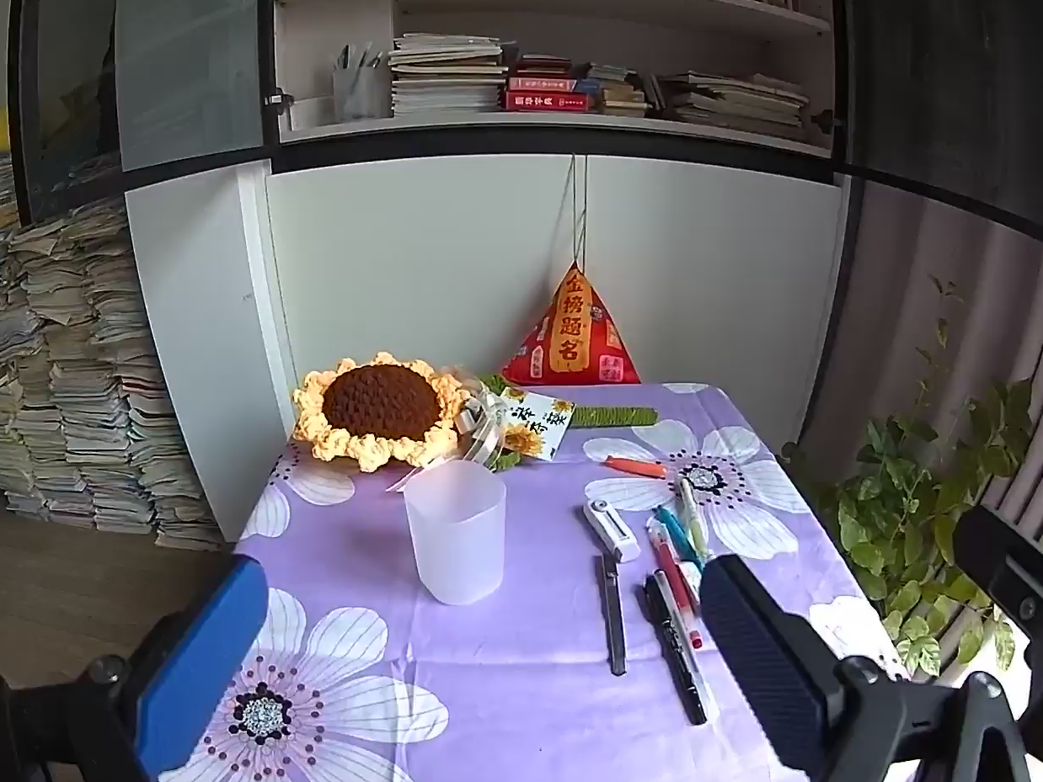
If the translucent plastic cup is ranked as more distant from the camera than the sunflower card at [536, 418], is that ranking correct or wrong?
wrong
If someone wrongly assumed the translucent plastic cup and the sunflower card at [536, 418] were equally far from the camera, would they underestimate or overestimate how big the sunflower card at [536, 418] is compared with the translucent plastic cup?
underestimate
